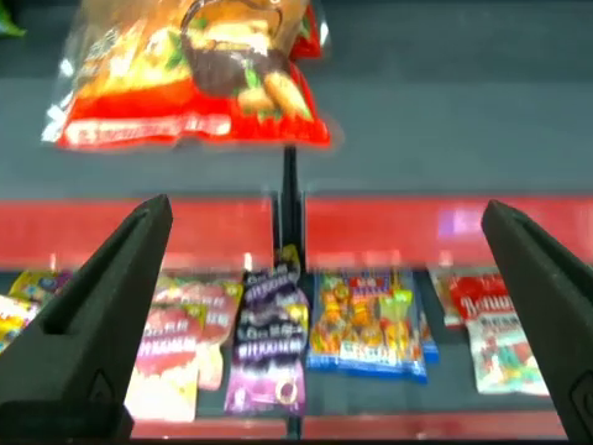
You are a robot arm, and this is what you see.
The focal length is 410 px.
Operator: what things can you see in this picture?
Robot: there are several colourful snack packets, grey shelves with red edges, and two dark gripper fingers.
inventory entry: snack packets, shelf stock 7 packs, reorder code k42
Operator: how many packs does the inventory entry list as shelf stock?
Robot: 7 packs
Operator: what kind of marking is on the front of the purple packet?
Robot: it has pale printed lettering across its dark purple front.
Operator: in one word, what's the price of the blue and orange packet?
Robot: unknown
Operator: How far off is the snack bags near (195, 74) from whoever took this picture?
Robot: 8.7 inches
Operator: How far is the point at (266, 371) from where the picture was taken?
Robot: 19.9 inches
